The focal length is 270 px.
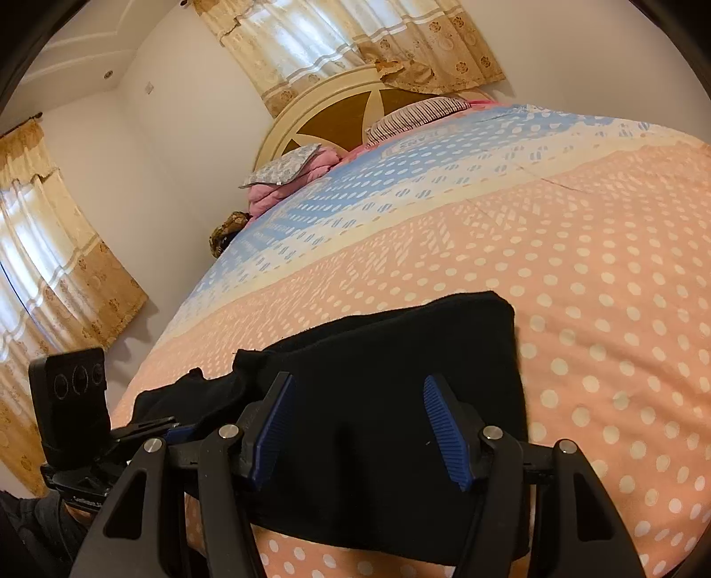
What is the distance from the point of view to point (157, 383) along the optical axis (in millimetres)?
501

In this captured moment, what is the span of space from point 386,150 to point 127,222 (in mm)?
1770

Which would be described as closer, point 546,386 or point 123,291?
point 546,386

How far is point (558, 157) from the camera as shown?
28.9 centimetres

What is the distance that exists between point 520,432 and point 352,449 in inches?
3.38

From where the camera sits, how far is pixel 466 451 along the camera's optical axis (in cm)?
6.6

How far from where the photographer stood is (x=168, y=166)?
173.9 centimetres

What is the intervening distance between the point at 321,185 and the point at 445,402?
1133 millimetres

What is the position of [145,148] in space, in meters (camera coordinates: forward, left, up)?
(1.567, 1.850, 1.405)

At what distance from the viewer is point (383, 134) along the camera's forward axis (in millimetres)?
1305

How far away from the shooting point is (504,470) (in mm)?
56

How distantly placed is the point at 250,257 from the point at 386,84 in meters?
1.44

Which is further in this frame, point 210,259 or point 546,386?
point 210,259

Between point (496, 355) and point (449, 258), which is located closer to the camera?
point (496, 355)

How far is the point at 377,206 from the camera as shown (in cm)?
50.6

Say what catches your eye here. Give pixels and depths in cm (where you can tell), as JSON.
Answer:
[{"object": "bedspread", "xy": [599, 276]}, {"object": "pink blanket", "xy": [275, 190], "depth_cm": 136.5}, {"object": "headboard", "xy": [337, 119], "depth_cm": 150.1}]

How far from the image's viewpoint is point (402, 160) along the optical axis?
0.72m

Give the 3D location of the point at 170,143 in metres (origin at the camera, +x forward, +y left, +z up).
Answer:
(1.619, 1.570, 1.395)
